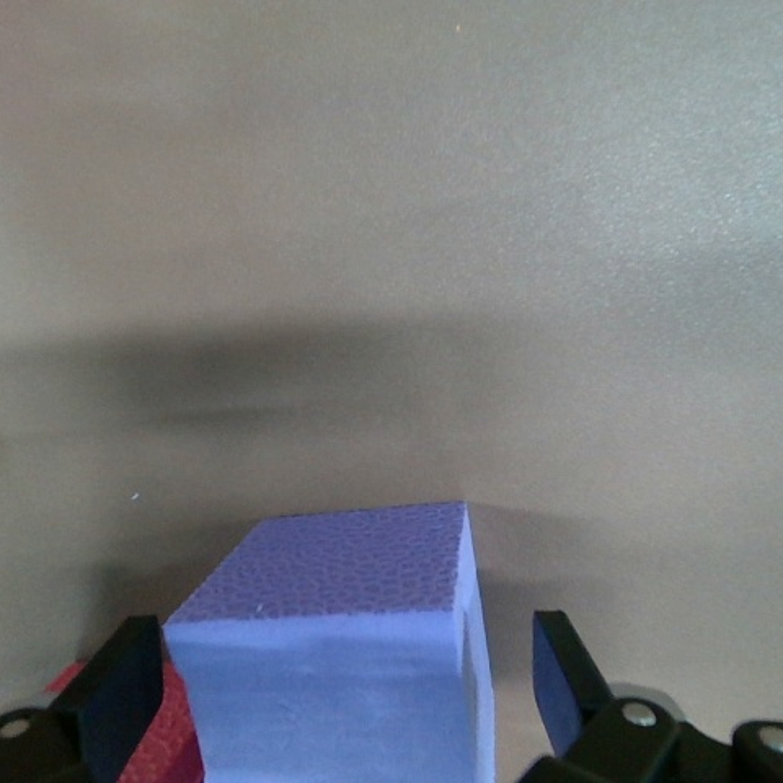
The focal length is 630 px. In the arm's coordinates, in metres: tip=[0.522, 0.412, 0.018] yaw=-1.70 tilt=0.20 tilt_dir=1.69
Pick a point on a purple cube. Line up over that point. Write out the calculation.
Purple cube: pixel (336, 563)
Going straight down, the gripper lands at: (347, 623)
Error right in the image ≈ 0.001 m
Error up in the image ≈ 0.022 m
Image right, in the arm's axes = (cos(yaw), sin(yaw)) = (cos(-1.70), sin(-1.70)) = (-0.129, -0.992)
Image up, in the arm's axes = (-sin(yaw), cos(yaw)) = (0.992, -0.129)
Move = error right × image right + error up × image up = 0.001 × (-0.129, -0.992) + 0.022 × (0.992, -0.129) = (0.022, -0.004) m
Target = tip + move = (0.522, 0.412) + (0.022, -0.004) = (0.544, 0.408) m
Length of the move = √(0.022² + (-0.004)²) = 0.022 m
Lined up to begin with (within 0.02 m)? 0.022 ≥ 0.02, so no
